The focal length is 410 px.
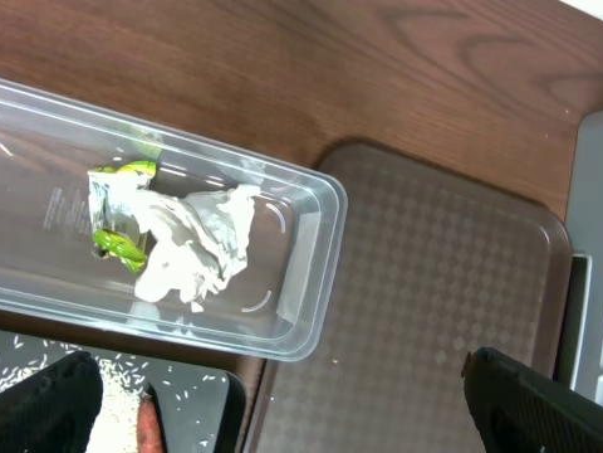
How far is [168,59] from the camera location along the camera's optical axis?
0.36m

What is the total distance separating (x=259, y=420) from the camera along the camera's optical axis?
1.184ft

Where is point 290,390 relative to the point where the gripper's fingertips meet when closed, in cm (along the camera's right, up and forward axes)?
(-0.4, -11.6, 27.7)

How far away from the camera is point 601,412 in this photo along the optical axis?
6.4cm

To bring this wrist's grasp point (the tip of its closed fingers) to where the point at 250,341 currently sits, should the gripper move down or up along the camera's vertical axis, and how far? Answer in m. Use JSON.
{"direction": "down", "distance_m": 0.045}

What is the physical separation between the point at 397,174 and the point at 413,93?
0.292ft

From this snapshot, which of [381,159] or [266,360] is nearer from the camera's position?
[266,360]

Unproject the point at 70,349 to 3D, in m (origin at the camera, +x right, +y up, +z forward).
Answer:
(-0.189, -0.100, 0.322)

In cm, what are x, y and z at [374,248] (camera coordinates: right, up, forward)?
(7.1, -2.2, 40.5)

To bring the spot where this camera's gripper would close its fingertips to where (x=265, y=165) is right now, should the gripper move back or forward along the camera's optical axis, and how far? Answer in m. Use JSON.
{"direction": "forward", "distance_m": 0.194}

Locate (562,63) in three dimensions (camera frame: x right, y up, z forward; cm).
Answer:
(30.3, 18.9, 48.9)

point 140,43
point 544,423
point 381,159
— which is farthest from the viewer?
point 381,159

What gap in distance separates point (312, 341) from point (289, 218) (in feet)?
0.44

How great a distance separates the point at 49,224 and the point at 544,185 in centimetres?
50.4

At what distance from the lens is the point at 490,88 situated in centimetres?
45.9

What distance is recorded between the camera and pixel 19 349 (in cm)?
31.0

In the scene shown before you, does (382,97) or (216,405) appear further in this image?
(382,97)

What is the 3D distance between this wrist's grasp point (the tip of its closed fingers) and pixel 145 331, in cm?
18.4

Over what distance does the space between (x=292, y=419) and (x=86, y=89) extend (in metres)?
0.34

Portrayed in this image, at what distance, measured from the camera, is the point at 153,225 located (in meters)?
0.31

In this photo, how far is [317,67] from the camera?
40.2cm

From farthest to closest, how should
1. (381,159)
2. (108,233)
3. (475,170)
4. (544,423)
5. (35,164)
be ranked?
(475,170), (381,159), (35,164), (108,233), (544,423)

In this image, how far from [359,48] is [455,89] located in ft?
0.38

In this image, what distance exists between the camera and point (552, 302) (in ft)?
1.49

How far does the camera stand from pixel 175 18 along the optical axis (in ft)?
1.20

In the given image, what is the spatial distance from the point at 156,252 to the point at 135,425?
5.78 inches

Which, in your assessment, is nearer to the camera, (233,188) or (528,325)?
(233,188)
